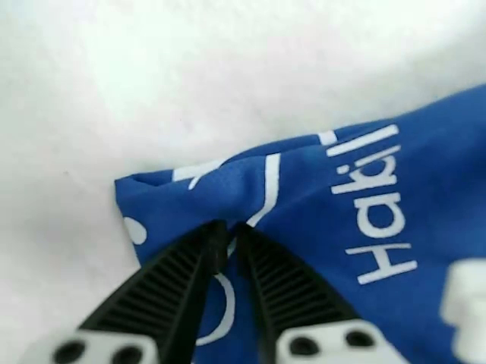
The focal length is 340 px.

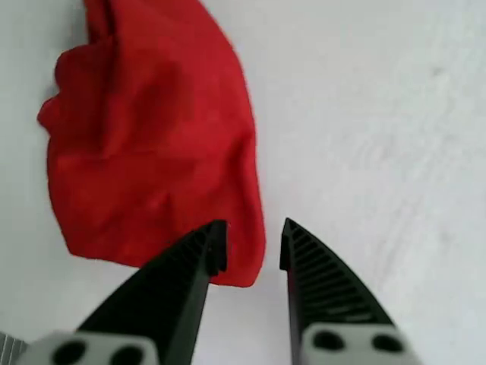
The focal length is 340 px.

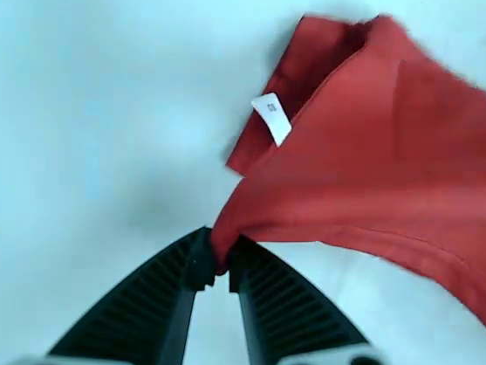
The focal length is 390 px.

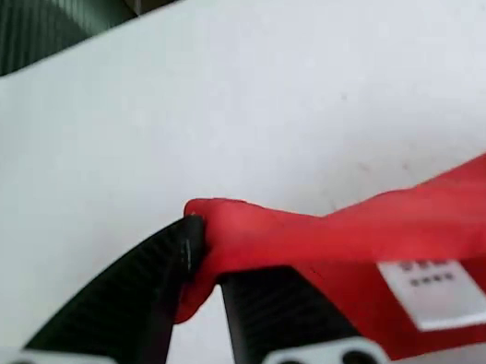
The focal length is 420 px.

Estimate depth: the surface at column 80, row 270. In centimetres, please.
42.7
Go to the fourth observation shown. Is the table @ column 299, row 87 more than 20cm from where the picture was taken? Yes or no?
yes
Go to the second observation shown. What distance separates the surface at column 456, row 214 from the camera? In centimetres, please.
23.3
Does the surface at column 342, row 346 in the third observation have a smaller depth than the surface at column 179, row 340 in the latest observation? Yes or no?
yes
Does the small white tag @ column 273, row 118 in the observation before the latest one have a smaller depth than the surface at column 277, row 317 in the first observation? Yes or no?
no
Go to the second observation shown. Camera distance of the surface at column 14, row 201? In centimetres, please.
28.4
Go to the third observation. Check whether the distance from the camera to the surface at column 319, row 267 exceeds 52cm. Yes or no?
no
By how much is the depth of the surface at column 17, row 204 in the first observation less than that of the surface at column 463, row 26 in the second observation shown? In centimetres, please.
8.4
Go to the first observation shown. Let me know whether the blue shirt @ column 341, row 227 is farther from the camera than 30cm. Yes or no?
no
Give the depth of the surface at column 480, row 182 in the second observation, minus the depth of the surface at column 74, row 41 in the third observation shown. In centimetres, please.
-3.6
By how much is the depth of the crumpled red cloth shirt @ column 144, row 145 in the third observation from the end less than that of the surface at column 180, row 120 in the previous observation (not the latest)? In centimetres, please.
3.9
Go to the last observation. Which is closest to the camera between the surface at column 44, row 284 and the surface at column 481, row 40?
surface at column 481, row 40
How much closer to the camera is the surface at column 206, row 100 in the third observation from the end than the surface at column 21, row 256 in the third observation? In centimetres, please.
7.0
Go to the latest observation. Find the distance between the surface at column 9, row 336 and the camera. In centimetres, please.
42.7
